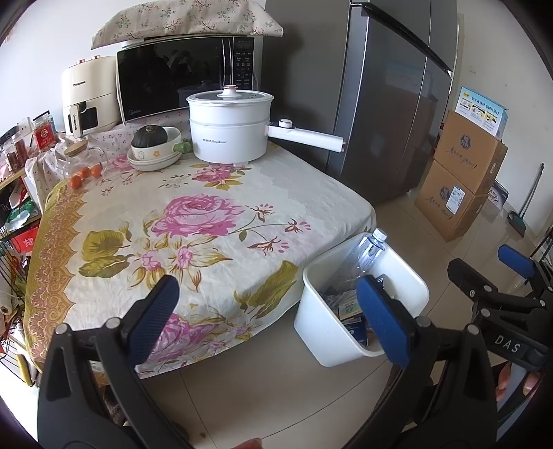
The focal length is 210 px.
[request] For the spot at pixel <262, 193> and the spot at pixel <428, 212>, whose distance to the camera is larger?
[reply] the spot at pixel <428, 212>
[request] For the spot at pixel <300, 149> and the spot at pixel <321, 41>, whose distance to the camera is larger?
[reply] the spot at pixel <300, 149>
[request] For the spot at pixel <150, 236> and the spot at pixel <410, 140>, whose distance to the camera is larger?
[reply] the spot at pixel <410, 140>
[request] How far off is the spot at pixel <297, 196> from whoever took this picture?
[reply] 46cm
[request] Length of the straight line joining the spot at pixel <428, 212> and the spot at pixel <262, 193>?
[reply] 101cm
